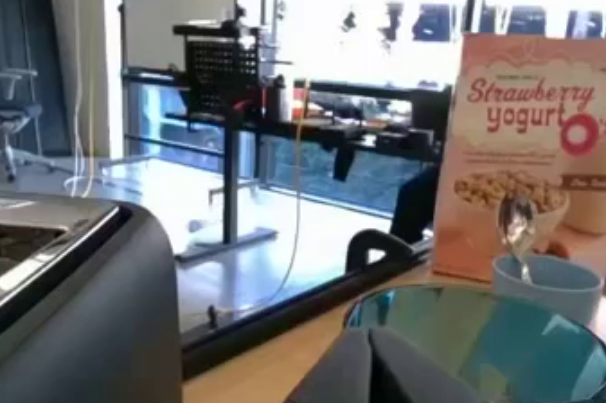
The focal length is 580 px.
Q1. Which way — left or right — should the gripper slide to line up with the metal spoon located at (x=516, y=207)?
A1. Right

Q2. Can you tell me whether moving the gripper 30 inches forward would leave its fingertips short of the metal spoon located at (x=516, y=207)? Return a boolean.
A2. False

